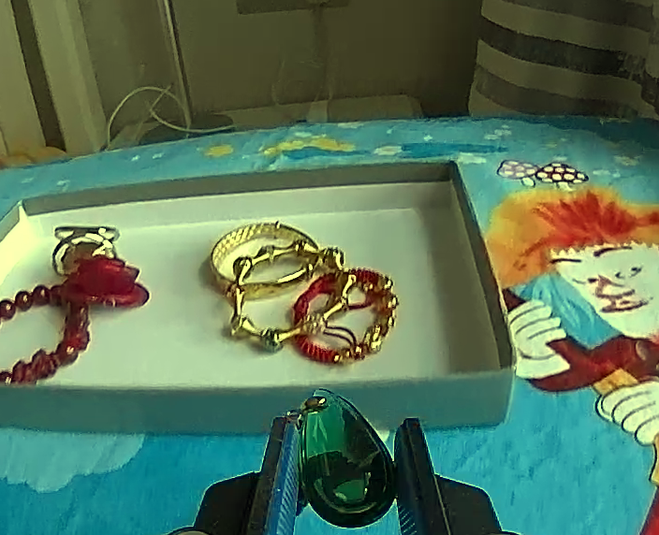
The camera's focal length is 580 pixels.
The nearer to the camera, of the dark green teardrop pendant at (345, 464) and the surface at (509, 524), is the dark green teardrop pendant at (345, 464).
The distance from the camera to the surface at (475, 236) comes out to 27.8 cm.
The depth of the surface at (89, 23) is 85.7 cm.
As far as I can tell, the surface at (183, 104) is 85.6 cm from the camera.
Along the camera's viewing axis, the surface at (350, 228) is 33.7 cm out.
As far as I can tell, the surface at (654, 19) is 46.4 cm from the camera.
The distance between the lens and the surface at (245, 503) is 9.4 cm.
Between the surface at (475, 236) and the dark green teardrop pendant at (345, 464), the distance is 18.0 cm.
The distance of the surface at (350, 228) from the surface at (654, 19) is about 39.9 cm.
